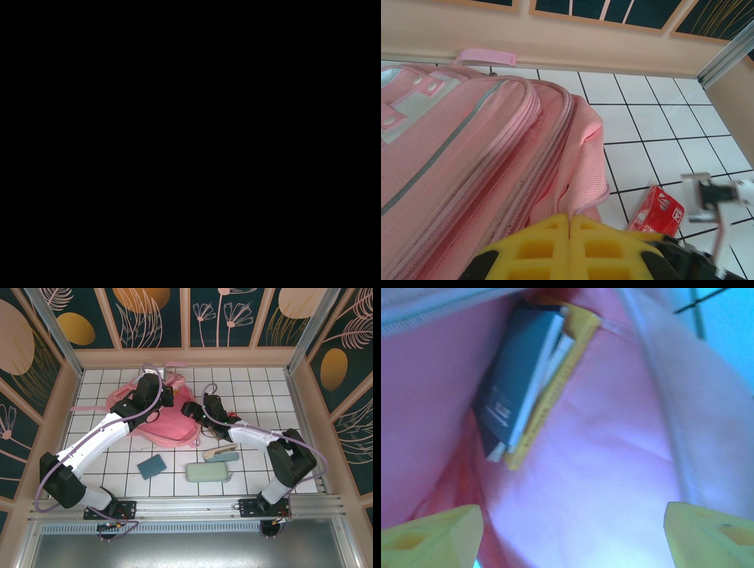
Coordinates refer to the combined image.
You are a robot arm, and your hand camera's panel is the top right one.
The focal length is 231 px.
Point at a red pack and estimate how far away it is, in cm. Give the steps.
Position in the image: (658, 213)
Endpoints: (636, 204), (681, 221)
Size in pixels = sqrt((681 - 636)**2 + (221 - 204)**2) = 48 px
Actual size ~ 8.9 cm
Distance from the camera = focal length * actual size / size in pixels = 231 * 8.9 / 48 = 42.8 cm
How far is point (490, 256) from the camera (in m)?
0.062
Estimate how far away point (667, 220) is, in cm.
40.9
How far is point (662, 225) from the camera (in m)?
0.401
